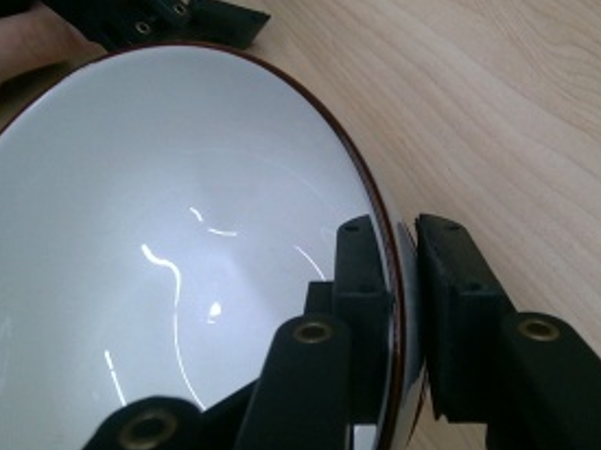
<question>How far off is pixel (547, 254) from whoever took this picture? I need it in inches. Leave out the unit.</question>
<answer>8.1</answer>
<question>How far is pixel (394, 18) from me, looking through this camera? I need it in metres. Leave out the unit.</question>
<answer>0.243</answer>
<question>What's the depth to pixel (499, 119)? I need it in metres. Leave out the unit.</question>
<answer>0.222</answer>
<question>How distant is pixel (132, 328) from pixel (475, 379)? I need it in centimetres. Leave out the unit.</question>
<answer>15.0</answer>
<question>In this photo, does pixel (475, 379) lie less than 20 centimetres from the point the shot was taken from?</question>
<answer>yes</answer>
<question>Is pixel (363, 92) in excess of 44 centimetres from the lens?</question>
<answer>no</answer>
